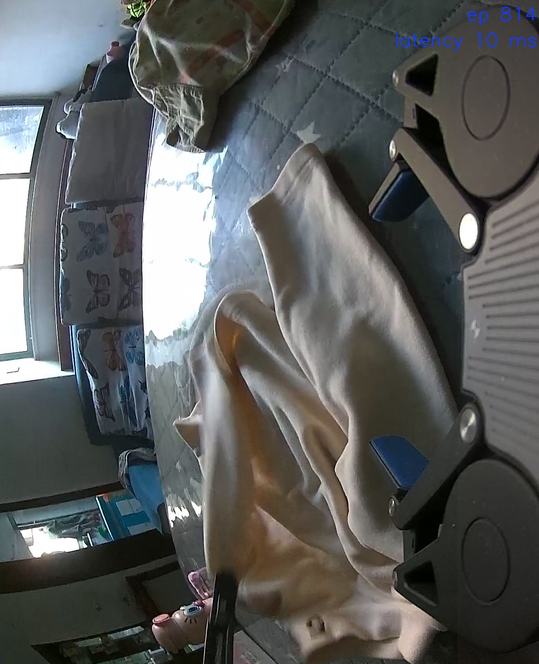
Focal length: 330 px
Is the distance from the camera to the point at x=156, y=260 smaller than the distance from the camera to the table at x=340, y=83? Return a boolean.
False

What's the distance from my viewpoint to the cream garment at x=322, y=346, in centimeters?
18.8 cm

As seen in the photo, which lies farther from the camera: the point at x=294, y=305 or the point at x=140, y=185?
The point at x=140, y=185

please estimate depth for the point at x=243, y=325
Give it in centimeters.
25.0 cm

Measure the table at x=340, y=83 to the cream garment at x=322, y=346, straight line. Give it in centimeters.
18.0 cm

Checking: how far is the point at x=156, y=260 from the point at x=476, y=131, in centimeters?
46.6 cm

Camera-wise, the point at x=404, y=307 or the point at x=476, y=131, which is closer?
The point at x=476, y=131

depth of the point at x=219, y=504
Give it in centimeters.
23.7 cm

